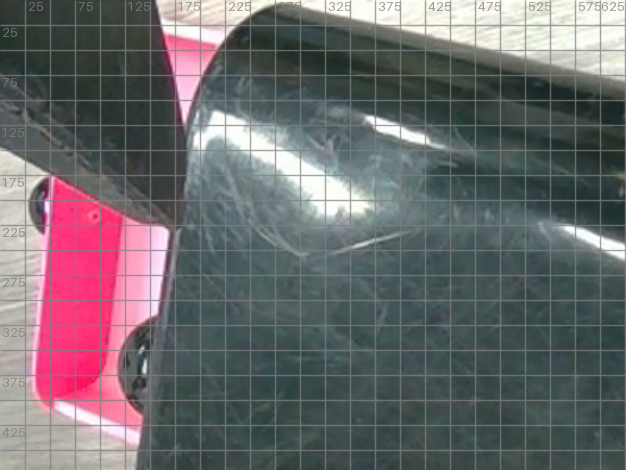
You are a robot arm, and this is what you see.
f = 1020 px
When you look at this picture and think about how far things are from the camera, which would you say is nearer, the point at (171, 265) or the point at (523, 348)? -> point at (523, 348)
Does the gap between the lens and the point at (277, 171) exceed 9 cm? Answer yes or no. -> yes
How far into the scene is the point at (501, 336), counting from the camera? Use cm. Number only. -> 19.8
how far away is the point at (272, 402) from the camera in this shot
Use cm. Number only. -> 22.6
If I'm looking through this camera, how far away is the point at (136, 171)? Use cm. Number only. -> 13.0
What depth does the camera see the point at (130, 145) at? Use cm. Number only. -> 12.9
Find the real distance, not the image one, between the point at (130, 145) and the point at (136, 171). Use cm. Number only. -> 0.3
